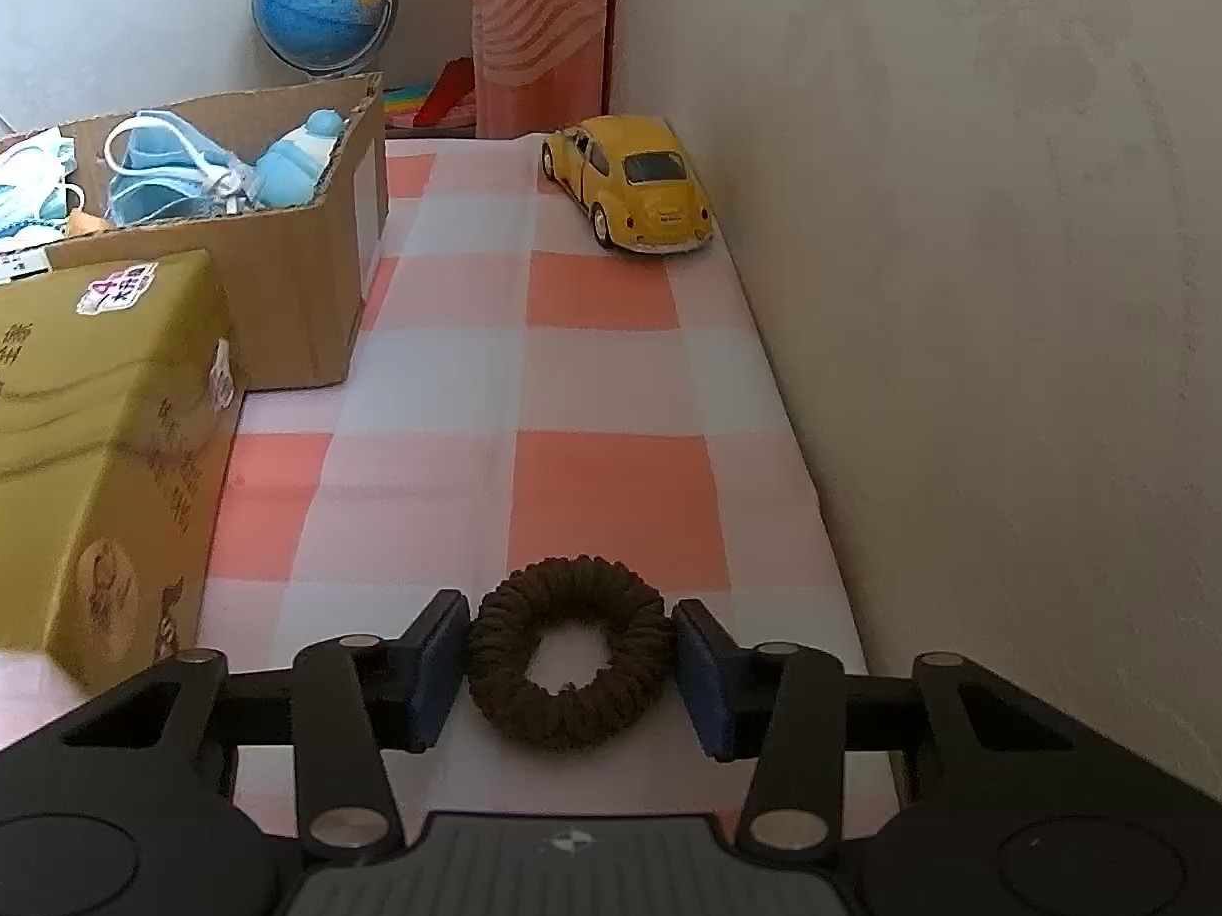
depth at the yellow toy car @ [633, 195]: 290 mm
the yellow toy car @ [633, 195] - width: 50 mm
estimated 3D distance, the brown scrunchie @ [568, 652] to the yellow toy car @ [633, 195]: 199 mm
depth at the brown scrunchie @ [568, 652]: 155 mm
